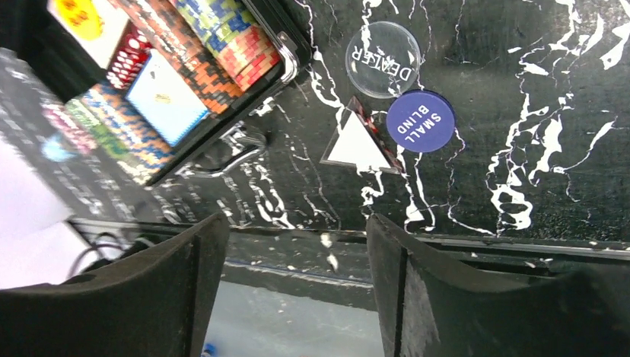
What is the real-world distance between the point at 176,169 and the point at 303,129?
15.8 cm

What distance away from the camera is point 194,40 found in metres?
0.235

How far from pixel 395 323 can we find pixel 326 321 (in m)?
0.423

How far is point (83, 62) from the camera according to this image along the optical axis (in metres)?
0.336

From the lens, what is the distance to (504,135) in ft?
0.712

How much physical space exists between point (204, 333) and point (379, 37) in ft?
0.633

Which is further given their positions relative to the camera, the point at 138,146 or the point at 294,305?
the point at 294,305

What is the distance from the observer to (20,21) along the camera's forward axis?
0.308m

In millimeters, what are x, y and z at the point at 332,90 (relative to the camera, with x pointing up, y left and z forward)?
(67, -13, 253)

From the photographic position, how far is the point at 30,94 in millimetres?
469

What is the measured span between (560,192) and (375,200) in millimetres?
137

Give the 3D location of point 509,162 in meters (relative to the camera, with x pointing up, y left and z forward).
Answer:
(0.011, -0.134, 0.226)

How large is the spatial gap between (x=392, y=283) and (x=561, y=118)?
170 mm

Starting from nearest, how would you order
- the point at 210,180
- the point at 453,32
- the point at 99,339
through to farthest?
1. the point at 99,339
2. the point at 453,32
3. the point at 210,180

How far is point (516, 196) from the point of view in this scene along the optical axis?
0.783 feet

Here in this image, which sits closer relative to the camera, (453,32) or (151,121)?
(453,32)

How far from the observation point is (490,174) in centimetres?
23.8

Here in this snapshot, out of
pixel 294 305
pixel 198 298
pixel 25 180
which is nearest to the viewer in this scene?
pixel 198 298

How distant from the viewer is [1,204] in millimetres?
650

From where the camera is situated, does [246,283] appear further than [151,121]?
Yes

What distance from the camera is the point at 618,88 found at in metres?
0.177

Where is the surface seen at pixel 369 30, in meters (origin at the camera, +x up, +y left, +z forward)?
(0.096, -0.035, 0.213)
